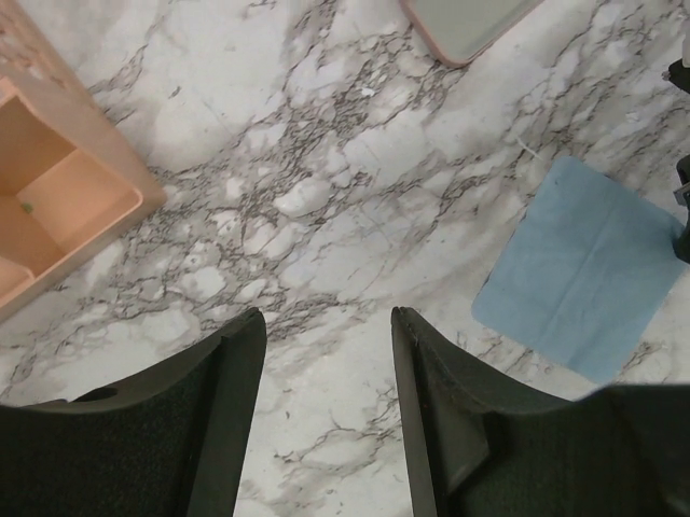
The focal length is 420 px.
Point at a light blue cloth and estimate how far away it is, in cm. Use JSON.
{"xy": [580, 279], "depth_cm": 32.0}
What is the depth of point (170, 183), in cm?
28.8
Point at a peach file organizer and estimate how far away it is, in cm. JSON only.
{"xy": [78, 187], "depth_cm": 28.2}
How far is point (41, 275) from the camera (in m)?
0.252
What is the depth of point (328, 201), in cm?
29.8
